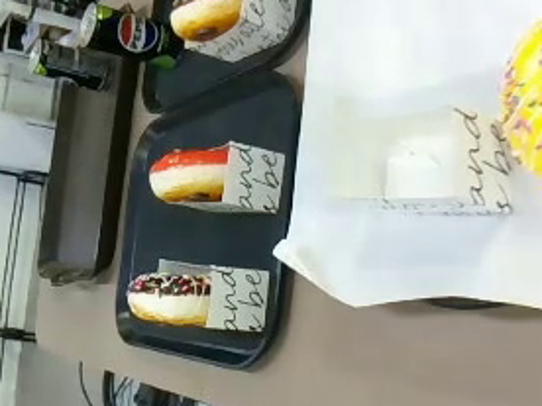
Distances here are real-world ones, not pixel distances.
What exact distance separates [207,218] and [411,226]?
28.7 centimetres

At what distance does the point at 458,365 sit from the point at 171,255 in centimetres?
39.5

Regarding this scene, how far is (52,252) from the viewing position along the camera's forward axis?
1080 millimetres

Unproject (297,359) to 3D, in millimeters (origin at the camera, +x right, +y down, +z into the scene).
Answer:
(22, 121, 548)

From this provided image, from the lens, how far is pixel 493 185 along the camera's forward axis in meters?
0.391

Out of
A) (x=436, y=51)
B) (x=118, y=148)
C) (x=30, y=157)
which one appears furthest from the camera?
(x=30, y=157)

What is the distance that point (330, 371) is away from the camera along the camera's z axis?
51.1cm

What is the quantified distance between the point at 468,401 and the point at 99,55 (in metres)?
0.772

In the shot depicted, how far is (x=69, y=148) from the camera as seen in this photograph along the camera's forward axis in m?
1.092

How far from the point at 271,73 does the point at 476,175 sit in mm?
277

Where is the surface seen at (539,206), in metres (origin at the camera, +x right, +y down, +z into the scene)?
(0.145, 0.000, 0.371)

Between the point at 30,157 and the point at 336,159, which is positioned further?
the point at 30,157

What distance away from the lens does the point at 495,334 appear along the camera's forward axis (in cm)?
39.3

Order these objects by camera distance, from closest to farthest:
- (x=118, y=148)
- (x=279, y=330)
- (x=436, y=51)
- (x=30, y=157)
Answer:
(x=436, y=51) < (x=279, y=330) < (x=118, y=148) < (x=30, y=157)

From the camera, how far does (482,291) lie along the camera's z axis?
38.0cm

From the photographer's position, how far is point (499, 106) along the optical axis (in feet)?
1.310

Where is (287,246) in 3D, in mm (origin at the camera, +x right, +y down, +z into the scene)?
(12, 29, 491)

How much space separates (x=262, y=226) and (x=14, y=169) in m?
3.875

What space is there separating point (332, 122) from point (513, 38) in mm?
144

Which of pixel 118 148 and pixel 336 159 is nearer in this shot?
pixel 336 159

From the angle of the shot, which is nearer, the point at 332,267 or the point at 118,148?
the point at 332,267

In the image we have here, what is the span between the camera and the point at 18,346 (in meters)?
4.101

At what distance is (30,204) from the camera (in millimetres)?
4214
